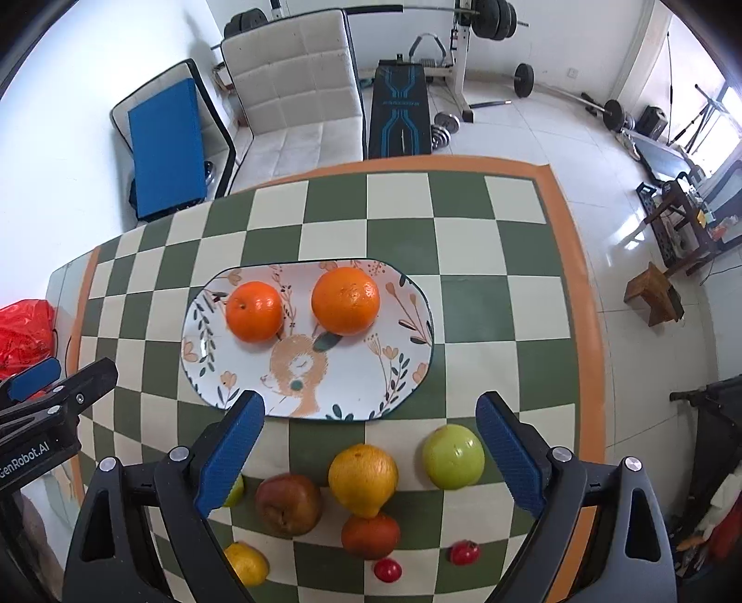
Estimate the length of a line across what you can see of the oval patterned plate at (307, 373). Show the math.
Actual size ≈ 15.8 cm
Edge pixels: (307, 261), (307, 418)
Apparent size = 418 - 261 = 157 px
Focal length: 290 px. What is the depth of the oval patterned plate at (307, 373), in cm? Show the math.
Distance from the camera = focal length × actual size / apparent size = 290 × 15.8 / 157 = 29.2 cm
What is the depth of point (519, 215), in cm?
31.5
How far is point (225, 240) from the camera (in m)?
0.35
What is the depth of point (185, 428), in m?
0.28
